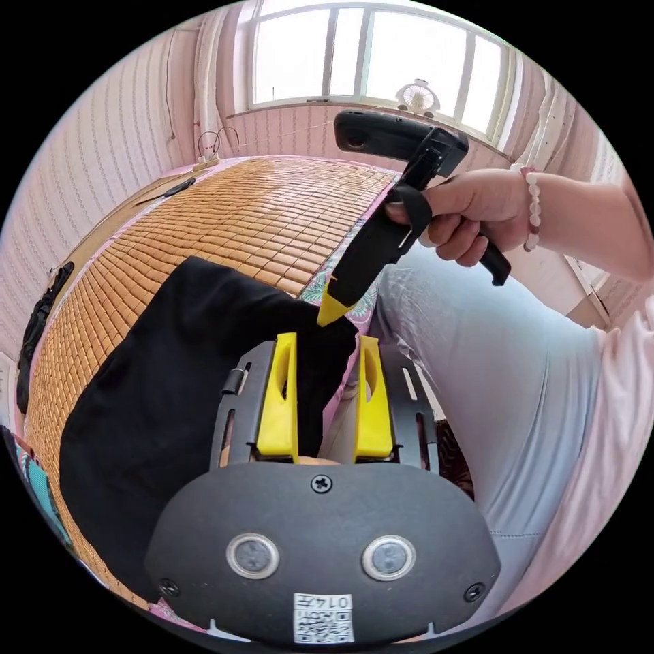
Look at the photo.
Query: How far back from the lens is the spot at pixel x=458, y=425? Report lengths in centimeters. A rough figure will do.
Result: 19 centimeters
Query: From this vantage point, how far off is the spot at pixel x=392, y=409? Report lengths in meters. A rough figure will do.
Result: 0.07 meters
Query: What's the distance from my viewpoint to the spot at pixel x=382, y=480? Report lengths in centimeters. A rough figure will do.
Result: 5 centimeters
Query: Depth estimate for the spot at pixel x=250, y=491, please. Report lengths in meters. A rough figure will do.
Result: 0.04 meters
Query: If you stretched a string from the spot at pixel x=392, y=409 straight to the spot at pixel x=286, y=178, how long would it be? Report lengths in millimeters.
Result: 859 millimeters
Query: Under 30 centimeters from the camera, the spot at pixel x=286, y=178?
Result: no
